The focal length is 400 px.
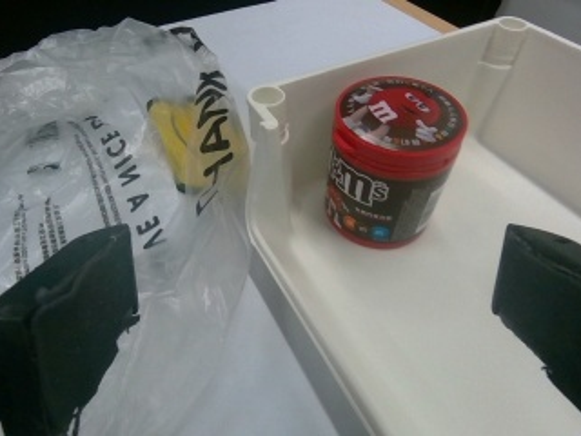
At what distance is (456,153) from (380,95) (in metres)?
0.047

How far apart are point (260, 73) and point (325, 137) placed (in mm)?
152

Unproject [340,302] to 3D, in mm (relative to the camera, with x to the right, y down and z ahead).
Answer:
(26, 45, 209)

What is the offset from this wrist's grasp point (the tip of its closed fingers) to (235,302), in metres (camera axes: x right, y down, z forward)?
(-0.030, 0.028, 0.059)

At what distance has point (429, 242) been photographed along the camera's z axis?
234 mm

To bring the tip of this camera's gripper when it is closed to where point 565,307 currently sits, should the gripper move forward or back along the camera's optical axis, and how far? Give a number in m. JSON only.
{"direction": "back", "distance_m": 0.037}

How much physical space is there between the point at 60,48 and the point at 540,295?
330mm

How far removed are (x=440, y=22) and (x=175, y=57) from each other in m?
0.322

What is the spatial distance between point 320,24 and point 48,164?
30.1cm

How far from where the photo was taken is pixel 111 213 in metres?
0.244

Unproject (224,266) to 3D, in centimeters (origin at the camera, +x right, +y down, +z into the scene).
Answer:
(-3.0, 2.1, 17.5)

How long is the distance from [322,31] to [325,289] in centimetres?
30.3

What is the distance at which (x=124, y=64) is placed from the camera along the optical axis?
302 mm

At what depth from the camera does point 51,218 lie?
0.237 meters

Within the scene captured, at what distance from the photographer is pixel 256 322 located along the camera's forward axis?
20.1 cm

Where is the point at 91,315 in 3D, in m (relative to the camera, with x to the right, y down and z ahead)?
(-0.034, 0.017, 0.066)

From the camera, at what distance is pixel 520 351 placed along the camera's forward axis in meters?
0.193

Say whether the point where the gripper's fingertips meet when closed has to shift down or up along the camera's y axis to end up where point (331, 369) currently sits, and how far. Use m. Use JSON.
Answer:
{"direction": "down", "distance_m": 0.054}

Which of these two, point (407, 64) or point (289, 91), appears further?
point (407, 64)

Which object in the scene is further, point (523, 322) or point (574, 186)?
point (574, 186)

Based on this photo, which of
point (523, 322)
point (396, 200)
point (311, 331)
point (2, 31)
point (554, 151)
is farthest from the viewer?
point (2, 31)

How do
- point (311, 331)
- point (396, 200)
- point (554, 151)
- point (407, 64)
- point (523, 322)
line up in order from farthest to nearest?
point (554, 151)
point (407, 64)
point (396, 200)
point (311, 331)
point (523, 322)

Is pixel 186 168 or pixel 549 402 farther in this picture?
pixel 186 168

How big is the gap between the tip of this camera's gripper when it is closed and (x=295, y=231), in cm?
12.4

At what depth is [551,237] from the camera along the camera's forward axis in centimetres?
8.4

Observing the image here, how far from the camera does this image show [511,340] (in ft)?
0.645

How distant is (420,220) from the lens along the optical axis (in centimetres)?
21.6
